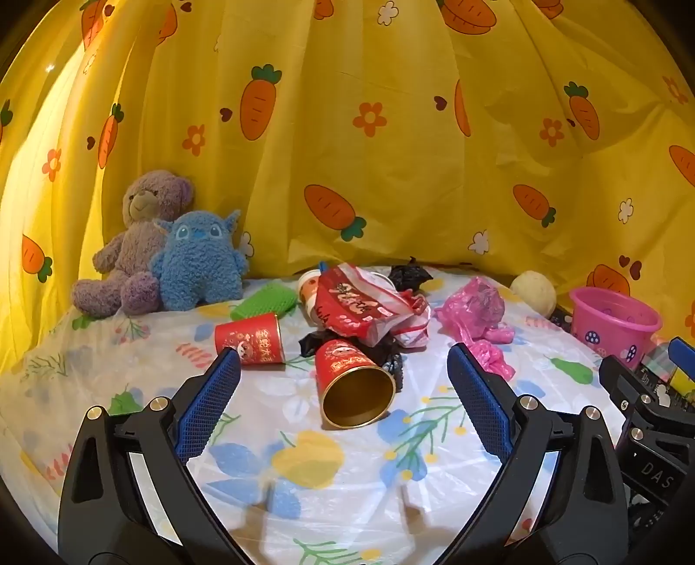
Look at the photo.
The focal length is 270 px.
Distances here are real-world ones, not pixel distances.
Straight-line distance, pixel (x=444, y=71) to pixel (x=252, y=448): 26.8 inches.
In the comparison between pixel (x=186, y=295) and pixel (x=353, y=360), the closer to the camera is pixel (x=353, y=360).
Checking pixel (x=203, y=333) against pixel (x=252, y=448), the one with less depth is pixel (x=252, y=448).
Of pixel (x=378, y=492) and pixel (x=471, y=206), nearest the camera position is pixel (x=378, y=492).
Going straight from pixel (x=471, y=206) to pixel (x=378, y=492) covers 21.3 inches.
